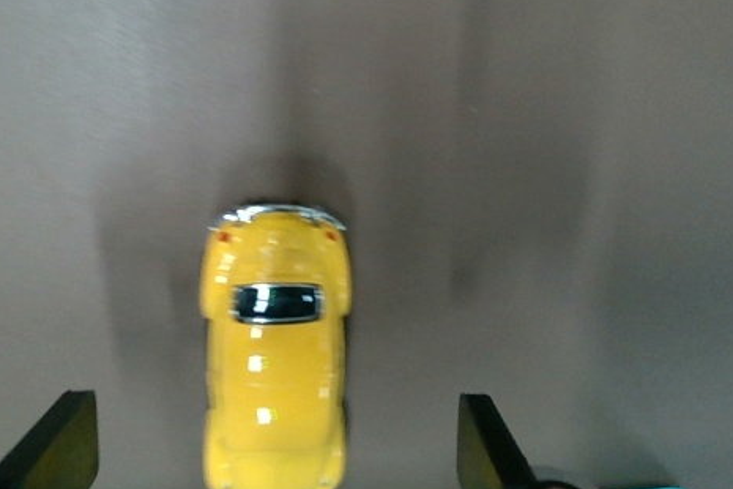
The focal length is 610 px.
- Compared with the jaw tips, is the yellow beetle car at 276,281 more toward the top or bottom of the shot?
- Top
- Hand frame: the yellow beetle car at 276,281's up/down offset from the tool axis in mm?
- Up: 31 millimeters
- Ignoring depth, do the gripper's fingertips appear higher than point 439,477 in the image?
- Yes
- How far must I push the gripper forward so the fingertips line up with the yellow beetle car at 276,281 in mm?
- Roughly 11 millimeters
